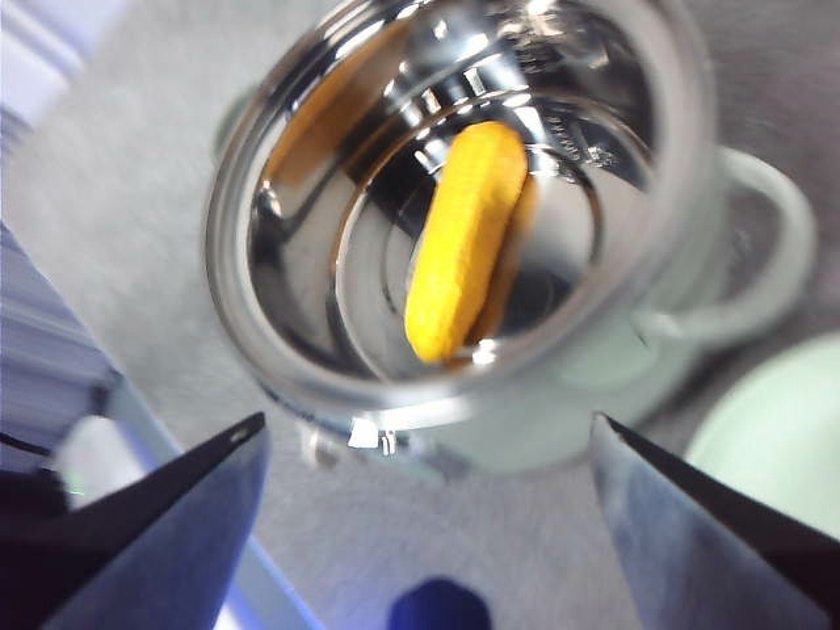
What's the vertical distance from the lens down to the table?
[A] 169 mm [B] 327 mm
B
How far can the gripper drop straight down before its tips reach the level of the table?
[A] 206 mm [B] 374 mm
A
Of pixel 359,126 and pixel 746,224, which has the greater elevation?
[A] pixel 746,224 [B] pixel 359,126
B
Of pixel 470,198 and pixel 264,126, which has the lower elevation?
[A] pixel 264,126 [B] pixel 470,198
B
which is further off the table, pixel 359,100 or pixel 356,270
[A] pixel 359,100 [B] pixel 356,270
A
